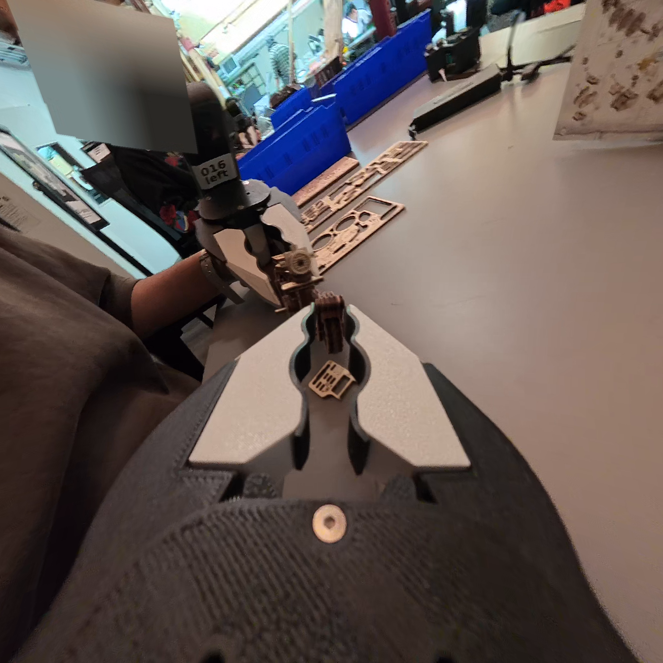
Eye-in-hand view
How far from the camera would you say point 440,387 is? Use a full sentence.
Relative to the camera, point 440,387 sits at a depth of 84 mm.
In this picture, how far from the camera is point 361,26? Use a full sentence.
The distance from the camera to point 361,26 is 3663 mm.
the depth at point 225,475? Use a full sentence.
Point 225,475 has a depth from the camera of 61 mm.
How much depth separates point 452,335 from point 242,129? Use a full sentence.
In this image, point 242,129 is behind point 452,335 by roughly 1176 mm.
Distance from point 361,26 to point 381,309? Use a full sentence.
The vector from point 381,309 to point 361,26 has a length of 5278 mm.
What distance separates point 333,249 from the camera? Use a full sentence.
Point 333,249 sits 353 mm from the camera.
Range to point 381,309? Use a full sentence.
In camera coordinates, point 381,309 has a depth of 242 mm.
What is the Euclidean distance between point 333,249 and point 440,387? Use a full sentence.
Between point 333,249 and point 440,387, the distance is 296 mm.
